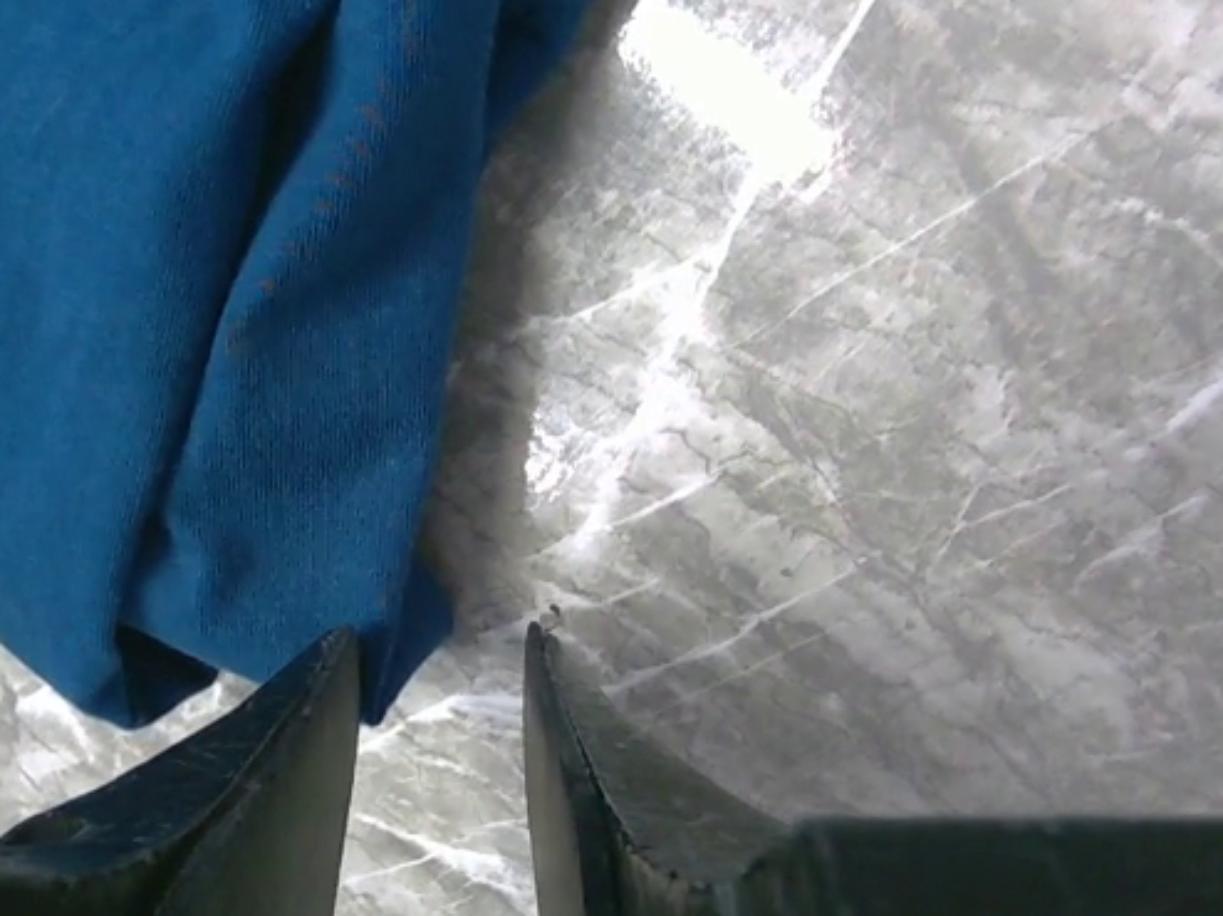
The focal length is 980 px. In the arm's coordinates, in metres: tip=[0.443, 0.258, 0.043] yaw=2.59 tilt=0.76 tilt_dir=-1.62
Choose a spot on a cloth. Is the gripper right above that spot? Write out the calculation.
Cloth: pixel (65, 246)
Spot straight below the gripper: (506, 606)
Error right in the image ≈ -0.049 m
Error up in the image ≈ 0.060 m
Image right, in the arm's axes = (cos(yaw), sin(yaw)) = (cos(2.59), sin(2.59)) = (-0.852, 0.524)
Image up, in the arm's axes = (-sin(yaw), cos(yaw)) = (-0.524, -0.852)
Move = error right * image right + error up * image up = -0.049 * (-0.852, 0.524) + 0.060 * (-0.524, -0.852) = (0.010, -0.077) m
New position = tip + move = (0.443, 0.258) + (0.010, -0.077) = (0.453, 0.181) m
Length of the move = sqrt(0.010^2 + (-0.077)^2) = 0.078 m
Lined up (within 0.02 m)? 0.078 >= 0.02, so no
